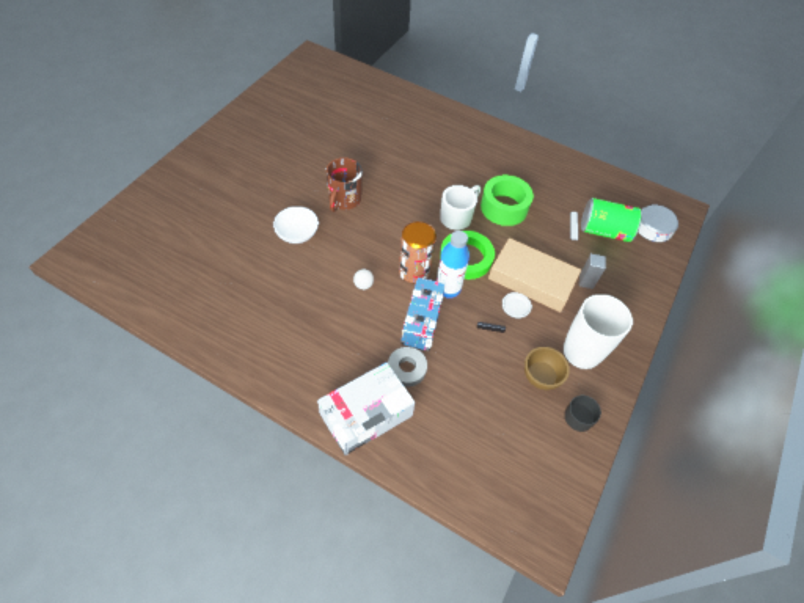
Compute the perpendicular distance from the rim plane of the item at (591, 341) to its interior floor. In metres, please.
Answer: 0.13
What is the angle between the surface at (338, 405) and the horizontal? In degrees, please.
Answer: 0
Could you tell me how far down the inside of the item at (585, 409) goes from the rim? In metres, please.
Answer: 0.03
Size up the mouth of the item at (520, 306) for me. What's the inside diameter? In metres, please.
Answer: 0.05
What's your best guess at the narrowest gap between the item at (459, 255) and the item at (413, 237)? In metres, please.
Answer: 0.02
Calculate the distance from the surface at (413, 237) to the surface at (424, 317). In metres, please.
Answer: 0.15
